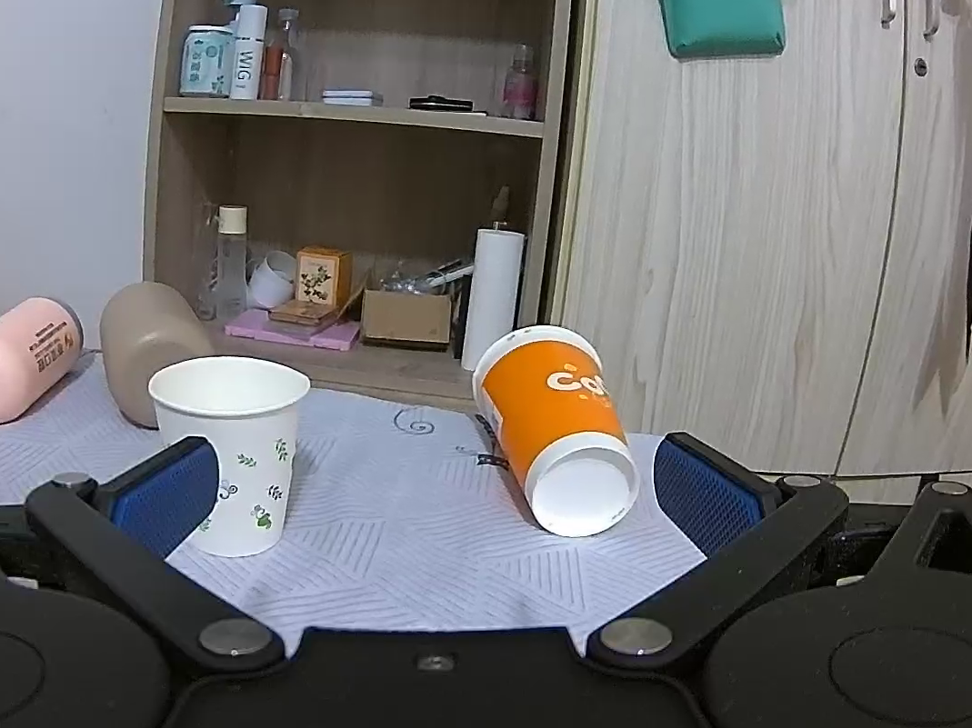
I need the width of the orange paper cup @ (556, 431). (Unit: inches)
Roughly 2.7 in.

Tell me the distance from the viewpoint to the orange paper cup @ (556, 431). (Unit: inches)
Roughly 13.6 in.

